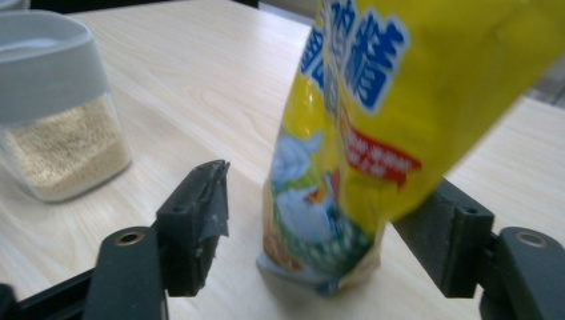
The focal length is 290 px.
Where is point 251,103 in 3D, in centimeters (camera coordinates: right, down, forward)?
(-3.5, -6.5, 33.2)

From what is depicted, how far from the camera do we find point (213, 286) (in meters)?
0.170

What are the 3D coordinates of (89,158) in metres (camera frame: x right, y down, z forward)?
(-0.135, -0.001, 0.202)

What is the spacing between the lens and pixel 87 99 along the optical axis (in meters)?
0.182

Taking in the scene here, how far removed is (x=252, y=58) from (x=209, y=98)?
5.19 inches

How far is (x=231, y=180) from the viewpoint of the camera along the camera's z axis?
0.778 ft

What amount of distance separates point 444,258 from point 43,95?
20.4cm

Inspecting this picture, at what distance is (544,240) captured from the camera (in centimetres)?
6.3

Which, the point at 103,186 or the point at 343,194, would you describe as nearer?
the point at 343,194

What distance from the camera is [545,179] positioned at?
0.278 metres

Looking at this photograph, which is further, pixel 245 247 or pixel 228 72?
pixel 228 72

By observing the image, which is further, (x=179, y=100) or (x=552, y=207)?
(x=179, y=100)

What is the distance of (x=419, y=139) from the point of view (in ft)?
0.252

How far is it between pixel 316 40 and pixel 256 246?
131 millimetres

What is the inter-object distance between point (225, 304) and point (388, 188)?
12.2 cm

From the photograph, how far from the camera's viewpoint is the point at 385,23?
7.3 cm

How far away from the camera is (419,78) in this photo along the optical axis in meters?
0.070

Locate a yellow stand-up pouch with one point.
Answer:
[347,134]
